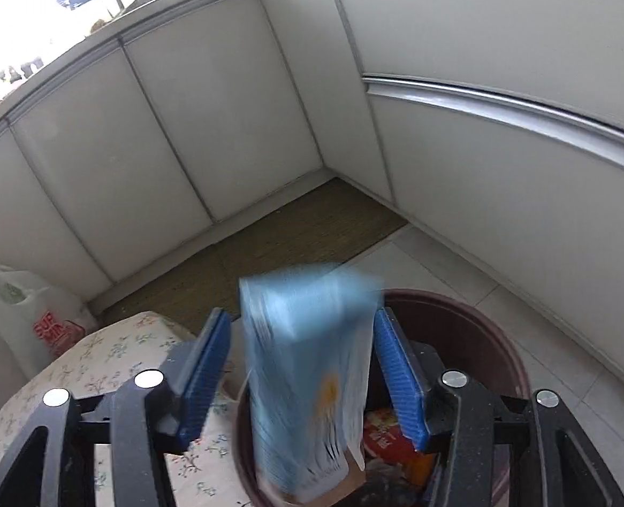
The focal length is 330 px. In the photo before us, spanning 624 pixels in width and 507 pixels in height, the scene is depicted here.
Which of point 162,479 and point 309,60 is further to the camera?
point 309,60

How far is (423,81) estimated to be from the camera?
0.430 meters

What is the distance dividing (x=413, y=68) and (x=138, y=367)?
598 mm

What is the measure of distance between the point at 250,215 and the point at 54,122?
2.234 feet

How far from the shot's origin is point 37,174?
2.194 ft

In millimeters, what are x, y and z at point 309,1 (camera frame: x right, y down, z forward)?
(-2, -522, 540)

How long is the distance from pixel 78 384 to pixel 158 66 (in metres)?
0.767

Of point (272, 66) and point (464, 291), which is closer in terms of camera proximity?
point (464, 291)

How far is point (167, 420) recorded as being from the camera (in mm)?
67

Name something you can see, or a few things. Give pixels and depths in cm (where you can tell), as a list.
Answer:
- white plastic bag (23, 314)
- brown trash bin (486, 330): 25.7 cm
- brown floor mat (267, 244): 96.4 cm
- table (128, 340): 44.7 cm
- blue milk carton (307, 378)

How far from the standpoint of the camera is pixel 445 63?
368mm

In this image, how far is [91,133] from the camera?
70.1 centimetres

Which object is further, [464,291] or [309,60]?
[309,60]

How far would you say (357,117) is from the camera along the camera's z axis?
26.99 inches

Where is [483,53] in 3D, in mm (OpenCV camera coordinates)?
(208, -234, 301)

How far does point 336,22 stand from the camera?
1.695ft

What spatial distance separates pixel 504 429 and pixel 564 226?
0.388 meters

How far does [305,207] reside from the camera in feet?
3.444
